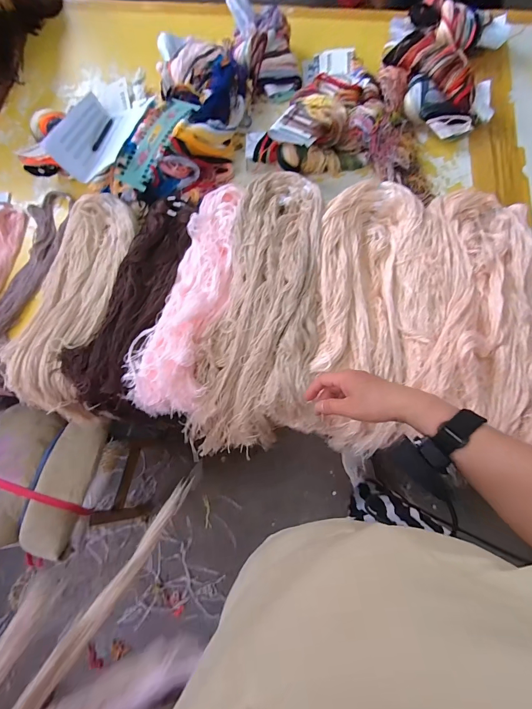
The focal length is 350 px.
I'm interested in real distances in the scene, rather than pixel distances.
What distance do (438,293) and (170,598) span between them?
1.19 metres

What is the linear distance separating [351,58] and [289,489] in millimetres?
1335

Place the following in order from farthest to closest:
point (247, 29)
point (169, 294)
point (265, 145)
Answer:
point (247, 29), point (265, 145), point (169, 294)

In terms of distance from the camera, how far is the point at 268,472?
1.26 m

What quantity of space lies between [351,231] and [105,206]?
549 millimetres

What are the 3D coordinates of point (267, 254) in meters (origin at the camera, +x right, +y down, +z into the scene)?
(0.003, -0.203, 0.699)

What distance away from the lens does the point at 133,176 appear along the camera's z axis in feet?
2.50

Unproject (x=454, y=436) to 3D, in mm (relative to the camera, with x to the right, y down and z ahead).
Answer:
(192, 84, 352)

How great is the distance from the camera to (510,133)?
0.88 meters

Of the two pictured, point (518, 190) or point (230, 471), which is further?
point (230, 471)

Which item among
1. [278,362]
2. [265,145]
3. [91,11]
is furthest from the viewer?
[91,11]

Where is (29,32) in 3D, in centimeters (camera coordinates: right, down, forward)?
(-72.7, -98.9, 106.0)

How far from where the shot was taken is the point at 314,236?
2.276 ft

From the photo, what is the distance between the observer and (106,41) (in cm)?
104.9

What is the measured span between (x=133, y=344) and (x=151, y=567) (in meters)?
0.88

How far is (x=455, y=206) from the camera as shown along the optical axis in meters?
0.72

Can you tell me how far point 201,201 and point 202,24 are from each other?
2.280 ft

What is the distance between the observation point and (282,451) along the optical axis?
4.218ft

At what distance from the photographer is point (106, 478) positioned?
32.27 inches

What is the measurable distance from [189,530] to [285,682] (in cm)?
112.3

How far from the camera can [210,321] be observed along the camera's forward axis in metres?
0.67

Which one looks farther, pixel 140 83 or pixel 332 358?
pixel 140 83

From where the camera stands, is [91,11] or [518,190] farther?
[91,11]
